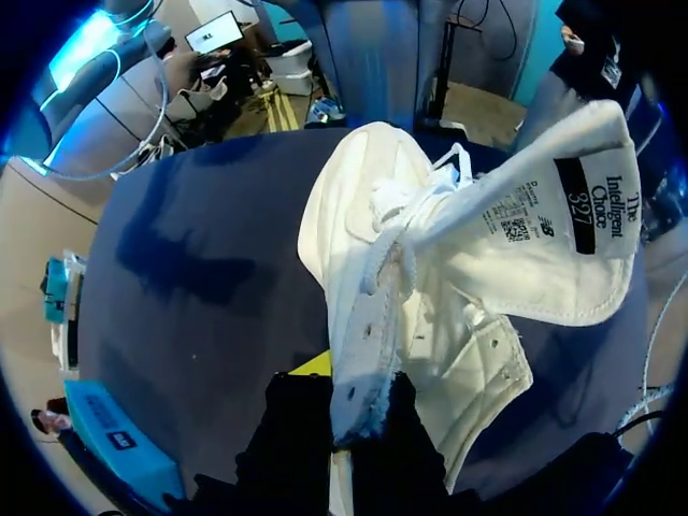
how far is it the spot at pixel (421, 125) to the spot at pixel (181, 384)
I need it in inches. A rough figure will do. About 44 inches.
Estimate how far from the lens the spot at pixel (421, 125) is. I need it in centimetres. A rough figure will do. About 79 centimetres.
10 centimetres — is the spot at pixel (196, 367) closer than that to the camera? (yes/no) no
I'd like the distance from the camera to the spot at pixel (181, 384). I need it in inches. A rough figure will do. 10 inches from the camera.
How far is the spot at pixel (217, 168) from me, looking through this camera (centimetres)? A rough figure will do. Roughly 35 centimetres.
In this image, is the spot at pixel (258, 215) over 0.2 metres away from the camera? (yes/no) yes
